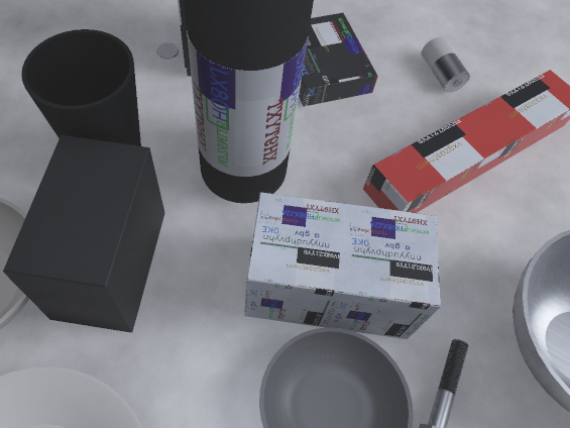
From the viewpoint of this shot, is pixel [364, 423] under 0.6 meters away? Write 1 for yes and 0 for no. -> 1
Which would the camera see as farther away: the cup at [83, 81] or the battery at [445, 65]? -> the battery
Which is further off, the coin at [167, 50] or the bolt at [444, 399]? -> the coin
